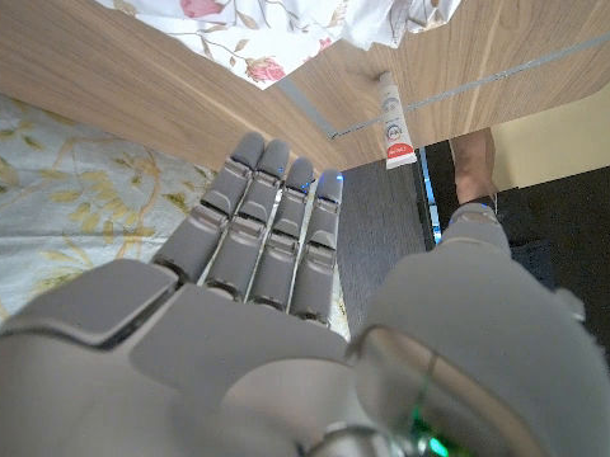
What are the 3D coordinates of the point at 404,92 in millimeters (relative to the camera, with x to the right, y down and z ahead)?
(156, -198, 461)

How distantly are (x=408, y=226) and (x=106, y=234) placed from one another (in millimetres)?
1772

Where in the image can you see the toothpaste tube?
[390,127]

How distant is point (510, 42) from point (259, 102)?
339 mm

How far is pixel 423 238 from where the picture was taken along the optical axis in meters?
1.84

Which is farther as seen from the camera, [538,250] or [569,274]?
[569,274]

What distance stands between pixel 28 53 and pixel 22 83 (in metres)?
0.05

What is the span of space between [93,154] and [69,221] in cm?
9.9

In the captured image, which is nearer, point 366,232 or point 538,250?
point 538,250

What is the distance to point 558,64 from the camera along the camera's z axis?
1.502ft

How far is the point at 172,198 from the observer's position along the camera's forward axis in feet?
1.52

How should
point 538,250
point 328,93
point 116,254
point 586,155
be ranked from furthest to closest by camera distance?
1. point 586,155
2. point 538,250
3. point 328,93
4. point 116,254

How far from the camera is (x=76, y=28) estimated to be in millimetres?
257

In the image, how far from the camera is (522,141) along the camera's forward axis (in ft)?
5.32

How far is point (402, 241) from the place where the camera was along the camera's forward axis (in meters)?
1.86

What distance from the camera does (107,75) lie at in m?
0.32

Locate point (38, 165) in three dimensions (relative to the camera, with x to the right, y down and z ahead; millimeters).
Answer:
(-307, -67, 312)

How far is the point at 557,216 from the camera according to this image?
1.61 meters
